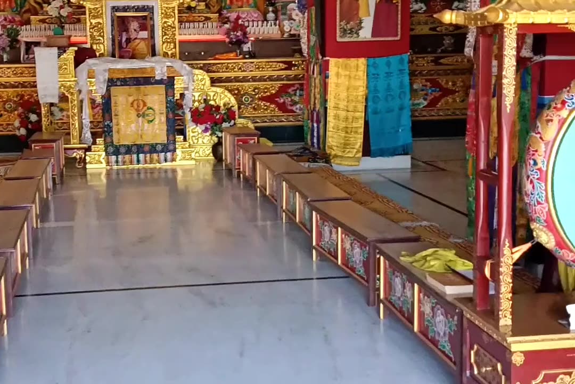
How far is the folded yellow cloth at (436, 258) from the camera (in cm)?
321.3
